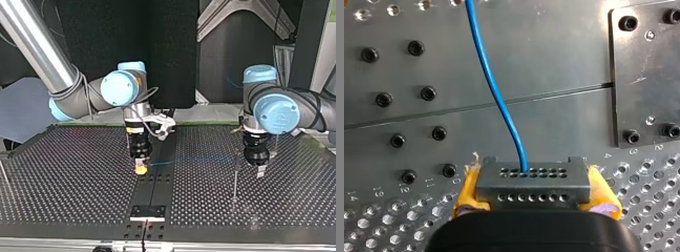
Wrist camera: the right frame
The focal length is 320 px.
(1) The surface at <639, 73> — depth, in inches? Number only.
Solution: 9
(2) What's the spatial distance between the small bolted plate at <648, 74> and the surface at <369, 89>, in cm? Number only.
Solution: 19
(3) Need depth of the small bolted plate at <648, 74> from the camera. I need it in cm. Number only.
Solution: 22
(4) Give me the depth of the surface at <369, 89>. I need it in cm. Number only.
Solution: 22
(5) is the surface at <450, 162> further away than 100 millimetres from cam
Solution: Yes
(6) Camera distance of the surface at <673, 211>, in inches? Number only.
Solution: 10
